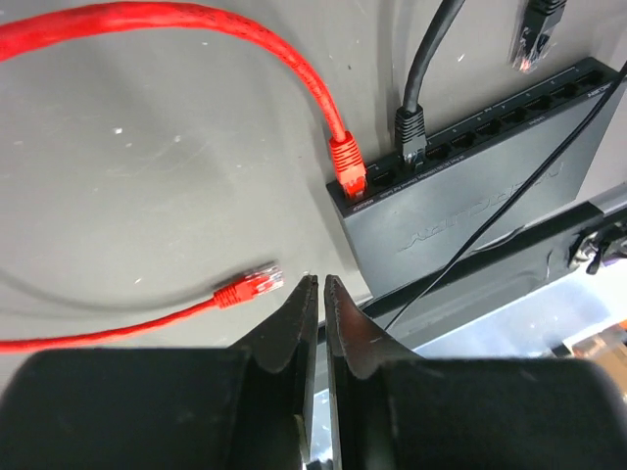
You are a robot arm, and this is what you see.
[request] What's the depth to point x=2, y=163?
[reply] 13.7 cm
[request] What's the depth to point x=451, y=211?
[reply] 22.4 cm
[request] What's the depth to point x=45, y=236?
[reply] 16.6 cm
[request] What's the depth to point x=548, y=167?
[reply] 22.3 cm
